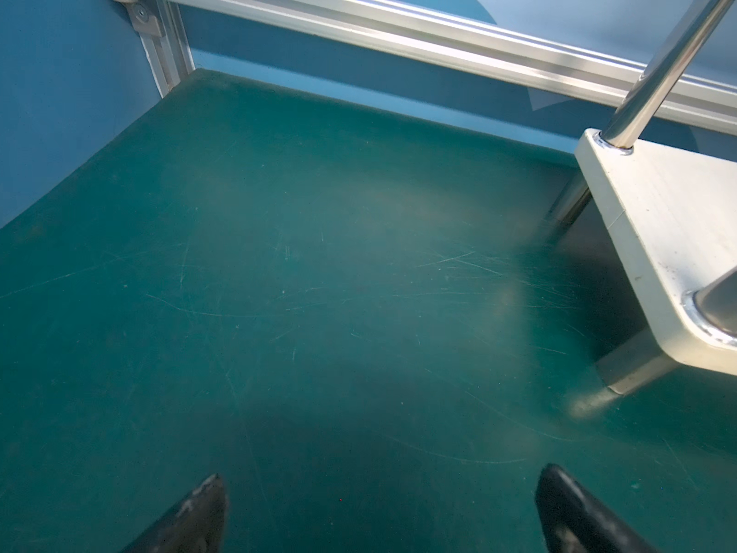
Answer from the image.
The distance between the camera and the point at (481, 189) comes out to 30.7 centimetres.
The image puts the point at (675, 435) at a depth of 17.4 centimetres.
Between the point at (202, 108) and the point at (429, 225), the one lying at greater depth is the point at (202, 108).
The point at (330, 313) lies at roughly 19.7 centimetres from the camera.
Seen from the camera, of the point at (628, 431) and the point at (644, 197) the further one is the point at (644, 197).
